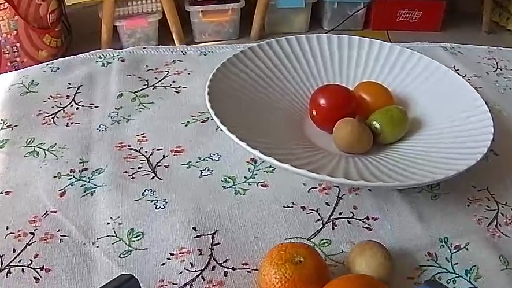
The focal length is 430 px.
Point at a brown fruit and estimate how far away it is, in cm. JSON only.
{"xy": [352, 135], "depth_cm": 29.4}
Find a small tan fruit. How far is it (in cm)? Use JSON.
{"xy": [369, 261], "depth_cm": 21.7}
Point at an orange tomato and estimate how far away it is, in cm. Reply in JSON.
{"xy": [372, 99], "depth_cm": 32.0}
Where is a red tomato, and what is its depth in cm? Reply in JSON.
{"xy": [331, 107], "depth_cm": 30.5}
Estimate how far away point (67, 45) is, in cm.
115.6
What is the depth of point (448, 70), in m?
0.341
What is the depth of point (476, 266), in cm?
23.5
